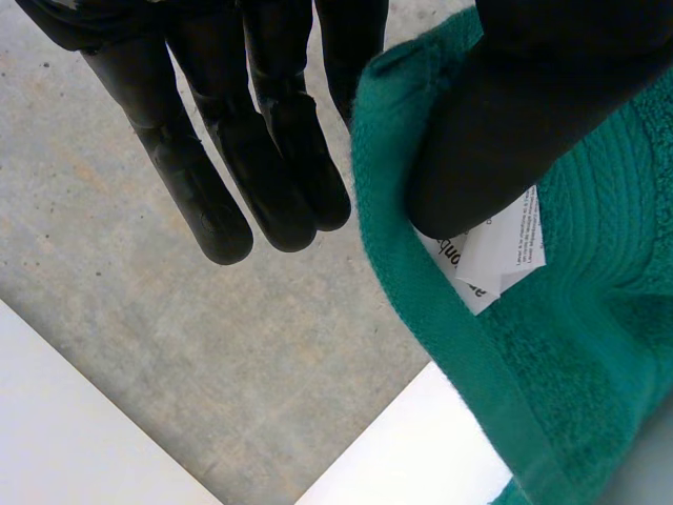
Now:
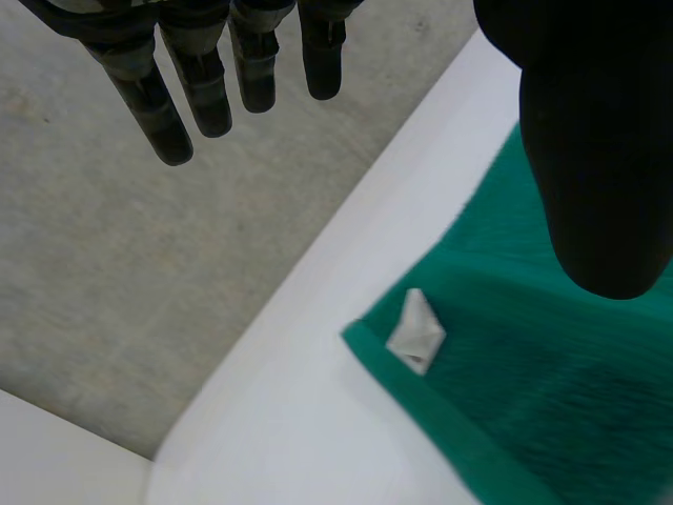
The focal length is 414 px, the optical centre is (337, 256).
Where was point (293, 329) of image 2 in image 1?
[428, 444]
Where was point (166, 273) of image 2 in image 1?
[305, 362]
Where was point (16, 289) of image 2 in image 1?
[185, 360]
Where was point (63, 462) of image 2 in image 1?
out of view
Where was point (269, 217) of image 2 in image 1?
[402, 322]
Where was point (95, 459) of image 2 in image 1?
out of view
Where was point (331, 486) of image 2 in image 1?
out of view
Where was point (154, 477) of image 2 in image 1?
out of view
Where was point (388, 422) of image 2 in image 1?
out of view
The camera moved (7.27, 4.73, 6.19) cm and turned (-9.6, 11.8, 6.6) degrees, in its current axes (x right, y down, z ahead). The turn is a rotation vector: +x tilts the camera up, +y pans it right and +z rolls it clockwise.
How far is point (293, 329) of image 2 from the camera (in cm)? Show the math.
Match in image 1: (428, 444)
Lens distortion: small
Without the rotation = (428, 444) rotated by (9.6, -11.8, -6.6) degrees = (354, 356)
Shift in x = 354 − 293 = 61 px
Pixels from centre = 354 − 337 = 17 px
Depth = (focal length × move right − pixels from centre × move ahead) ÷ shift = (414 × 7.27 − 17 × 6.19) ÷ 61 = (3009.78 − 105.23) ÷ 61 = 2904.55 ÷ 61 = 47.6 cm
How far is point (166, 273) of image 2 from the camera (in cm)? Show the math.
Match in image 1: (305, 362)
Lens distortion: small
Without the rotation = (305, 362) rotated by (9.6, -11.8, -6.6) degrees = (228, 301)
Shift in x = 228 − 166 = 62 px
Pixels from centre = 228 − 337 = -109 px
Depth = (focal length × move right − pixels from centre × move ahead) ÷ shift = (414 × 7.27 − (-109) × 6.19) ÷ 62 = (3009.78 − (-674.71)) ÷ 62 = 3684.49 ÷ 62 = 59.4 cm
